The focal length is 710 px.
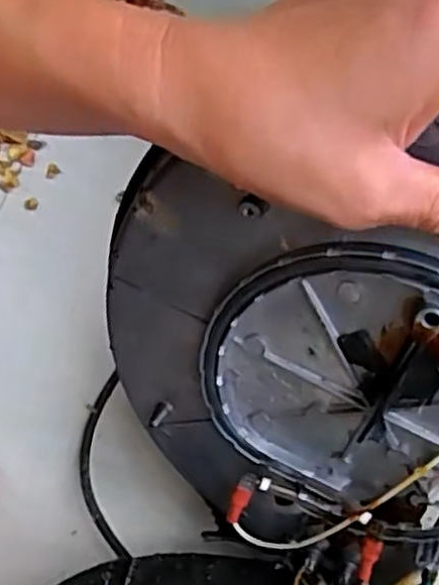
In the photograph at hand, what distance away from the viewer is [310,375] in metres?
0.311

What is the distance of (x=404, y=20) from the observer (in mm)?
199

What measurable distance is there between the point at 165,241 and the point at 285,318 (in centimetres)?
6.0

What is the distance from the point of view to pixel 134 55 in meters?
0.216

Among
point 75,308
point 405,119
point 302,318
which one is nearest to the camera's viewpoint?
point 405,119

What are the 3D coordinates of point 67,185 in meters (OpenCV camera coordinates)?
(-0.131, -0.089, 0.661)

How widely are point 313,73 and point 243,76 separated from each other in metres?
0.019

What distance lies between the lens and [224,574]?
1.372 ft

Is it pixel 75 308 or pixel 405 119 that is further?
pixel 75 308

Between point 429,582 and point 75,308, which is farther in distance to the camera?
point 75,308

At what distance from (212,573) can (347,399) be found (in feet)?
0.582

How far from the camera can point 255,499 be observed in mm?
373

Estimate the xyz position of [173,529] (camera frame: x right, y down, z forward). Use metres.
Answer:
(-0.032, 0.164, 0.478)

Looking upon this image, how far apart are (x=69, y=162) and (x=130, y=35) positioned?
466mm

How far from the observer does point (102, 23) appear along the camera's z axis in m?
0.222

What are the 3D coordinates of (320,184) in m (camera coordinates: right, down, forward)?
(0.030, -0.030, 0.211)

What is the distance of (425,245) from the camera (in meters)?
0.257

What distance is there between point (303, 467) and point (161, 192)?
0.479 feet

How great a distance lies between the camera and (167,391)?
0.353 m

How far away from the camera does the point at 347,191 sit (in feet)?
0.690

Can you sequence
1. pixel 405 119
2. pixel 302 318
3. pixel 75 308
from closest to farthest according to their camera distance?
pixel 405 119
pixel 302 318
pixel 75 308

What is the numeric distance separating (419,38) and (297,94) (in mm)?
35

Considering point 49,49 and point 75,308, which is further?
point 75,308
